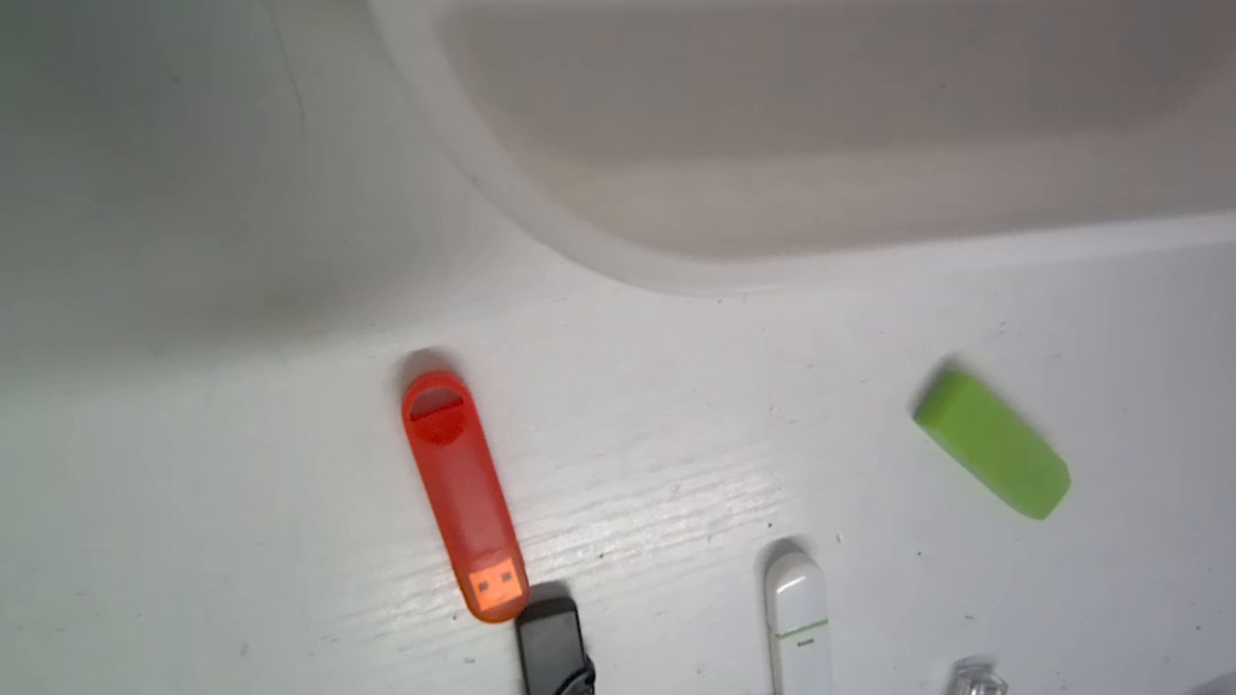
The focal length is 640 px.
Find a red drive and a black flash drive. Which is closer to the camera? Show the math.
Red drive: at (446, 434), depth ≈ 14.9 cm
Black flash drive: at (554, 661), depth ≈ 17.2 cm
Depths: 14.9 < 17.2
Closer: red drive
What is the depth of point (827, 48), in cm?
15.1
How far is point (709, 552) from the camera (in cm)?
18.2
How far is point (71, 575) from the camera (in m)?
0.147
